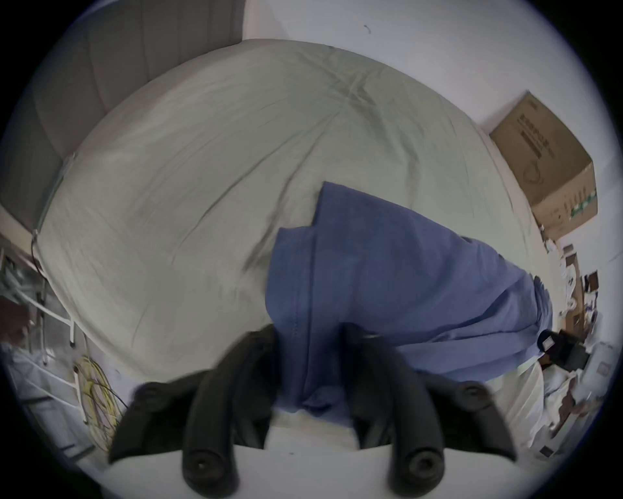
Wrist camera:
How much distance separates the camera from the surface at [455, 176] (inches)?
8.8
How far is the surface at [392, 218] from me, looking through this camera (inches)?
6.3
What's the depth of the surface at [184, 161] in this frame (inches)?
5.4
